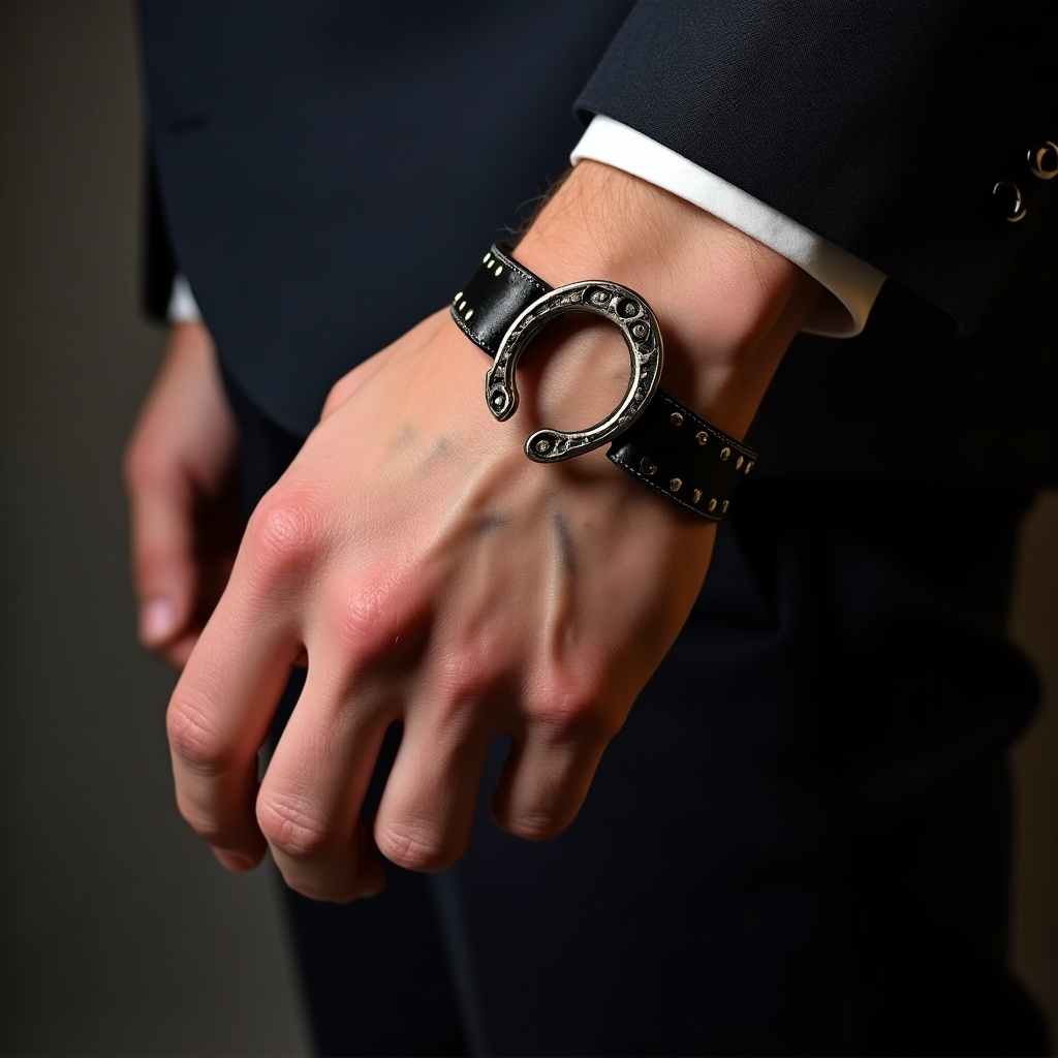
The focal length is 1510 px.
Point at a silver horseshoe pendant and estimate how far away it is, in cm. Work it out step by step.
Pixel: (632, 337)
Edge pixels: (527, 455), (642, 299)
Size in pixels = sqrt((642 - 527)^2 + (455 - 299)^2) = 194 px
Actual size: about 3.9 cm
Distance from the camera = focal length * actual size / size in pixels = 1510 * 3.9 / 194 = 30.4 cm
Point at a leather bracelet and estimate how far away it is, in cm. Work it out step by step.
Pixel: (643, 405)
Edge pixels: (471, 276), (732, 494)
Size in pixels = sqrt((732 - 471)^2 + (494 - 276)^2) = 340 px
Actual size: about 7.0 cm
Distance from the camera = focal length * actual size / size in pixels = 1510 * 7.0 / 340 = 31.1 cm
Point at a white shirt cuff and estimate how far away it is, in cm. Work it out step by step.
Pixel: (746, 218)
Edge pixels: (591, 123), (871, 305)
Size in pixels = sqrt((871 - 591)^2 + (305 - 123)^2) = 334 px
Actual size: about 7.0 cm
Distance from the camera = focal length * actual size / size in pixels = 1510 * 7.0 / 334 = 31.6 cm
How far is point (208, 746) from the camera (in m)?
0.33
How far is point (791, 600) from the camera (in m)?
0.40
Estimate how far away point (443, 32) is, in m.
0.39
